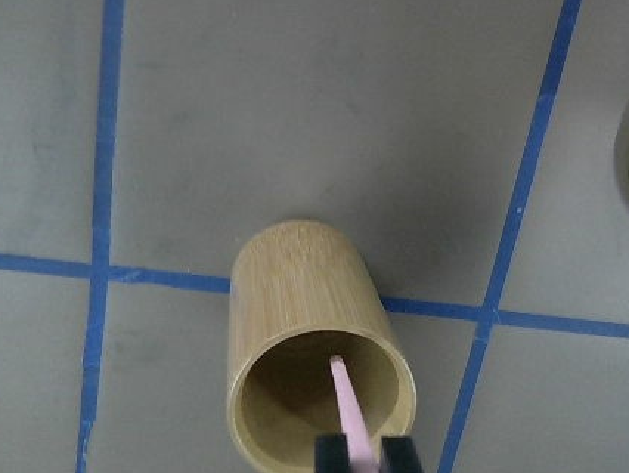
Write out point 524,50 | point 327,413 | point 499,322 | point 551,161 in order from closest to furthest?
1. point 327,413
2. point 524,50
3. point 551,161
4. point 499,322

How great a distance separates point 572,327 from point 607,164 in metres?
0.106

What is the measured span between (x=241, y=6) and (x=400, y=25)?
8.3 cm

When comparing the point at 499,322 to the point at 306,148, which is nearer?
the point at 306,148

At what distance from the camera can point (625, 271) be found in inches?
16.69

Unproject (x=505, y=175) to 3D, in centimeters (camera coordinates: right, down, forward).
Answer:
(11.0, -3.5, 39.4)

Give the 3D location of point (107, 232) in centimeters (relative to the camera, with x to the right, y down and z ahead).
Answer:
(-11.7, -0.2, 38.5)

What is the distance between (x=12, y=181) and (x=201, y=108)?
0.361ft

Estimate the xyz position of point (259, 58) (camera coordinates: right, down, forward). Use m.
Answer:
(-0.029, -0.093, 0.358)

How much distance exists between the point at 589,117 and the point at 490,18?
8.2cm

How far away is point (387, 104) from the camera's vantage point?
14.69 inches

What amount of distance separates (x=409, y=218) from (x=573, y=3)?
14.4 centimetres

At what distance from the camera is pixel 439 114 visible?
0.378 meters

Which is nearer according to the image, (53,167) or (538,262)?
(53,167)

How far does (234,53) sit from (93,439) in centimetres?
25.5

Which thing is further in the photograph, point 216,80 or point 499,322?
point 499,322

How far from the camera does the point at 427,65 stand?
36.7 cm

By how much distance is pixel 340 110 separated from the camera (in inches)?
14.64

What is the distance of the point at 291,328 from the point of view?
0.900 ft

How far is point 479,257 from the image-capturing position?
0.411 m

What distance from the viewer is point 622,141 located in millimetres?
393

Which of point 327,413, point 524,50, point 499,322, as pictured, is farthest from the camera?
point 499,322

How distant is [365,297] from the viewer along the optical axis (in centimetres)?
31.7
